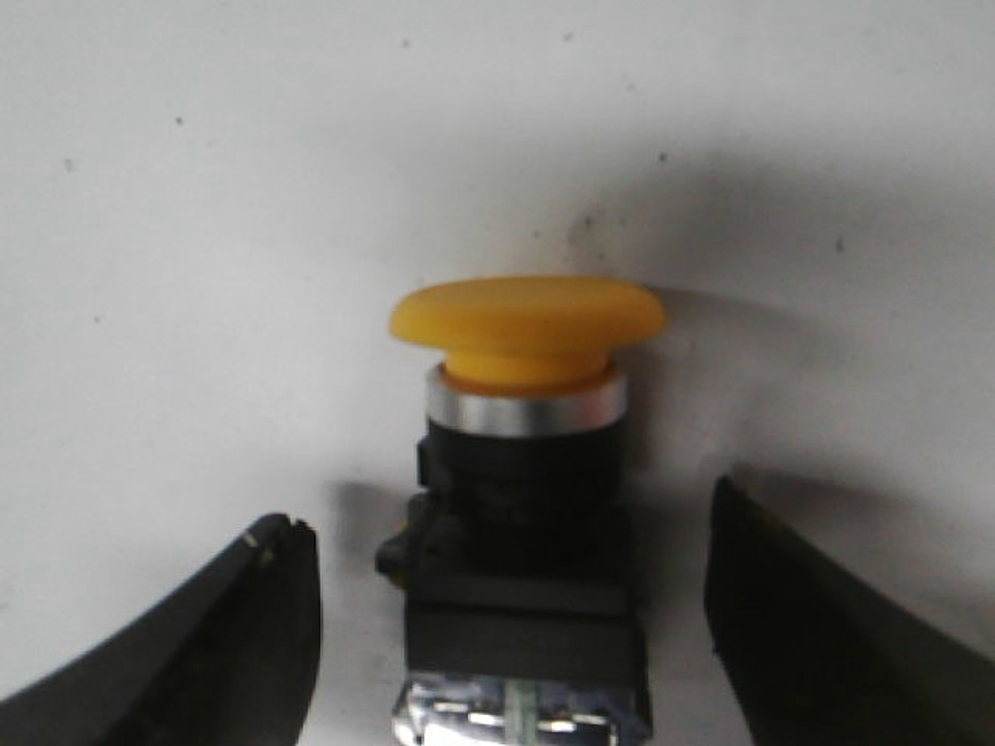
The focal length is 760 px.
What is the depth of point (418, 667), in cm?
10.9
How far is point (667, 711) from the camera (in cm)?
13.6
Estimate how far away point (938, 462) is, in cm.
12.2
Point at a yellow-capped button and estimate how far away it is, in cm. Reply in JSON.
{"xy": [540, 333], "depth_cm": 9.3}
